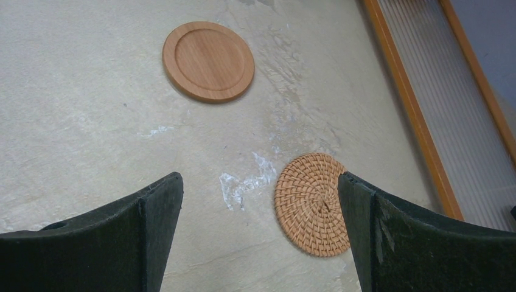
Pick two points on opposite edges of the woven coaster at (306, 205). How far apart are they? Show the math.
Actual span ≈ 9.5 cm
Opposite edges: (308, 154), (313, 254)
Span in pixels = sqrt((313 - 308)^2 + (254 - 154)^2) = 100 px
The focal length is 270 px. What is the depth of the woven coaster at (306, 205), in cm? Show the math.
Depth = focal length * actual span / span in pixels = 270 * 9.5 / 100 = 25.6 cm
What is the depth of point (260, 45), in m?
0.293
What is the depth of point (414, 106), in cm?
32.3
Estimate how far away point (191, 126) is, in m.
0.239
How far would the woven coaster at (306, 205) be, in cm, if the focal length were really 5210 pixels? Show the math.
Depth = focal length * actual span / span in pixels = 5210 * 9.5 / 100 = 494.9 cm
